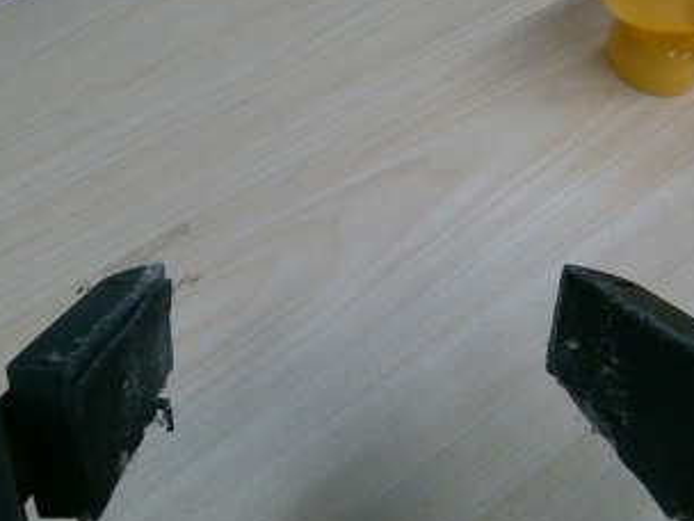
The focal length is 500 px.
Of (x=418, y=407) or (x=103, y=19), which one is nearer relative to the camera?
(x=418, y=407)

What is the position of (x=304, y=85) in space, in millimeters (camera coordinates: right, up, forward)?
(-22, 88, 249)

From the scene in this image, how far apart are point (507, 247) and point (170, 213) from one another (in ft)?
0.454

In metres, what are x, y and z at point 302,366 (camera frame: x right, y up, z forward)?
(-0.015, -0.036, 0.166)

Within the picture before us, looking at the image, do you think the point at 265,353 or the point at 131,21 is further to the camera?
the point at 131,21

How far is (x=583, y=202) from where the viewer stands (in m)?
0.190

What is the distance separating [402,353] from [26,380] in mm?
121

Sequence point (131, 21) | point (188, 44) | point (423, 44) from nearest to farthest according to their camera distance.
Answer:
point (423, 44) < point (188, 44) < point (131, 21)

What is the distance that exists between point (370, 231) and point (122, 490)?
12.2cm

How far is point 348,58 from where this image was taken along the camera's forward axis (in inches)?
10.14

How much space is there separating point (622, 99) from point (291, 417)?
190 mm

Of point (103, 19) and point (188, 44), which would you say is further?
point (103, 19)

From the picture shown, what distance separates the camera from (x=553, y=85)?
0.228 metres

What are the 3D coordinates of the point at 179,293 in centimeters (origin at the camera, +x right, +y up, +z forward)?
(-6.5, -1.3, 18.7)

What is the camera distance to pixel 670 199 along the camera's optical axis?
0.187m

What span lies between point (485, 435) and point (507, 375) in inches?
0.80

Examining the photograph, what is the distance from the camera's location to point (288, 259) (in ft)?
0.624

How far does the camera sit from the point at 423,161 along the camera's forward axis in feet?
0.693

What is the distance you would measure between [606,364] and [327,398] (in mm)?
91

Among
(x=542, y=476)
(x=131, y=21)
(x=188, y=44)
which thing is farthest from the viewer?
(x=131, y=21)

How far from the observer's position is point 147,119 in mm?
249

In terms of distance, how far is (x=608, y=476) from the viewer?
139mm

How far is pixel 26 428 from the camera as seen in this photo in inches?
2.45
